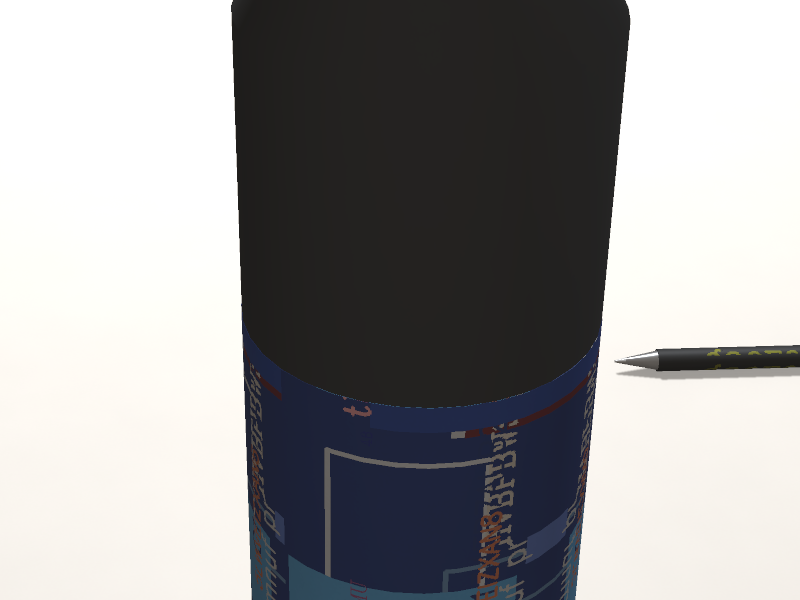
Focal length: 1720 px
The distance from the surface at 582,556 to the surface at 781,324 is 17 cm.
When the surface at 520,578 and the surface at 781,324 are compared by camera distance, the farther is the surface at 781,324.
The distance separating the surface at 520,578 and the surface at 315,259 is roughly 10 cm.
